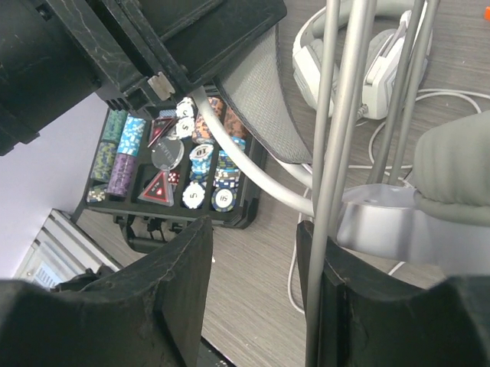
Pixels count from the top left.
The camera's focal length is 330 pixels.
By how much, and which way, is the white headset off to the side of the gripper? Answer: Right by 0.148 metres.
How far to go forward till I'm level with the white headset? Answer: Roughly 0.285 metres.
